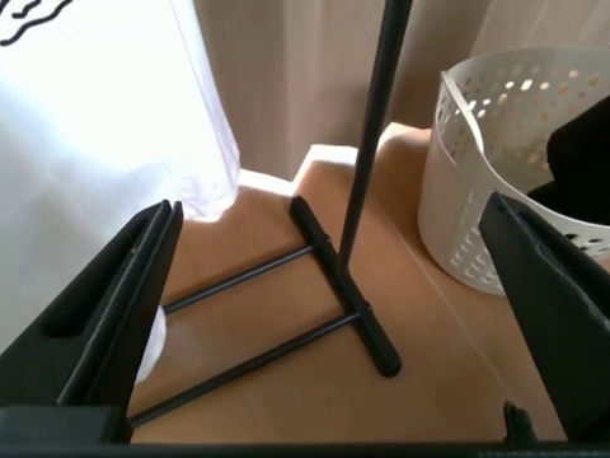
Checking the spot at [217, 180] against the spot at [325, 272], the one with less depth is the spot at [217, 180].
Between the spot at [589, 148] and the spot at [417, 337], the lens is nearest to the spot at [589, 148].
The spot at [538, 61] sits 0.76 meters from the camera.
From where the picture was taken, the spot at [125, 61] is about 0.35 meters away.
